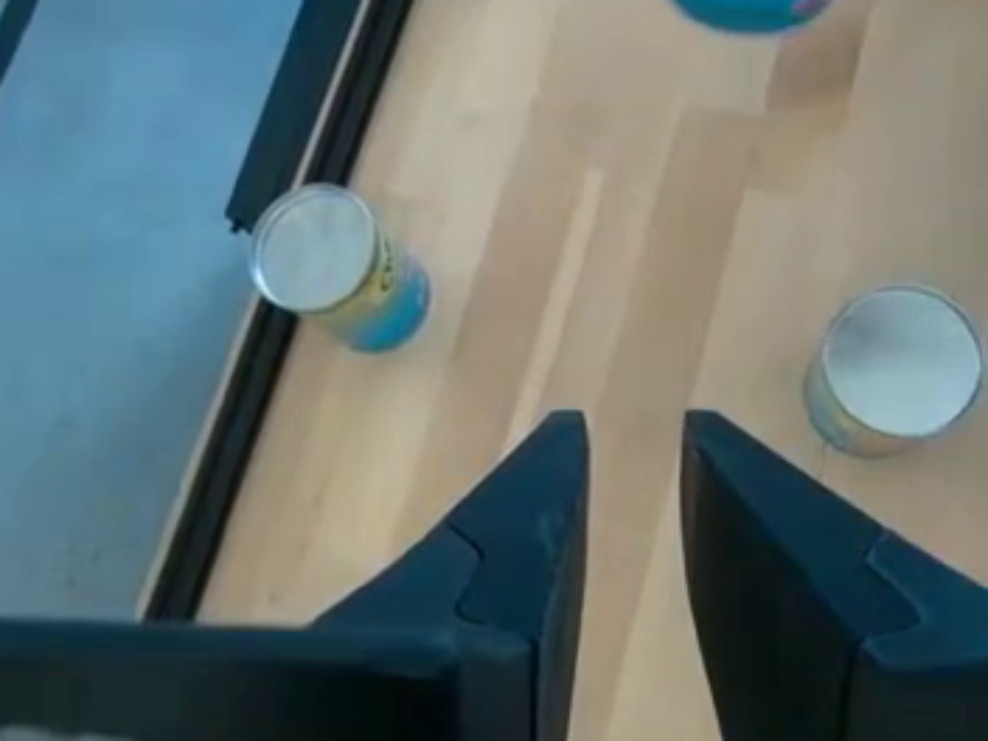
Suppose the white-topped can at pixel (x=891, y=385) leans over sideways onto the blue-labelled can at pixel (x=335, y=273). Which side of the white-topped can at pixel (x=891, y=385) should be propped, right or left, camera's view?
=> Left
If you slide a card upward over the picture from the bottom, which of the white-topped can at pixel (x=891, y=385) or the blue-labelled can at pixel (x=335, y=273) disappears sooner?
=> The white-topped can
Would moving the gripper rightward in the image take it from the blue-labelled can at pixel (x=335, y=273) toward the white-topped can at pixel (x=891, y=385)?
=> Yes
